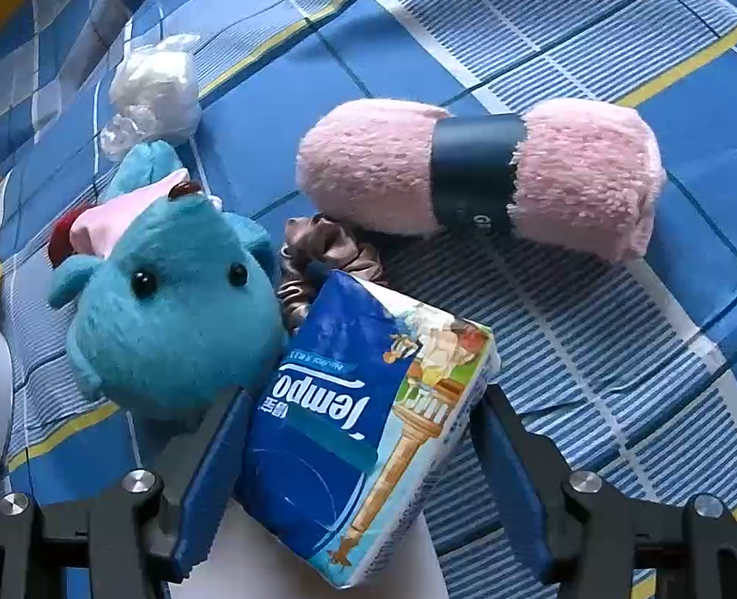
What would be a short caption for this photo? Gripper among soft household items
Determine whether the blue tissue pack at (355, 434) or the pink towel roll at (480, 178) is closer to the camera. The blue tissue pack
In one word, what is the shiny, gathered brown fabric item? Scrunchie
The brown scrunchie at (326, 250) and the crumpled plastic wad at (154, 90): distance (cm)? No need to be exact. About 15 centimetres
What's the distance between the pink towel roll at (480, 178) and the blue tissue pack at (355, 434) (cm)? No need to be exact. About 8 centimetres
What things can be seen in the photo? A teal plush toy, a Tempo tissue pack, a brown scrunchie, a rolled fluffy pink cloth, a white item in clear plastic and gripper jaws are on or above a blue checked cloth.
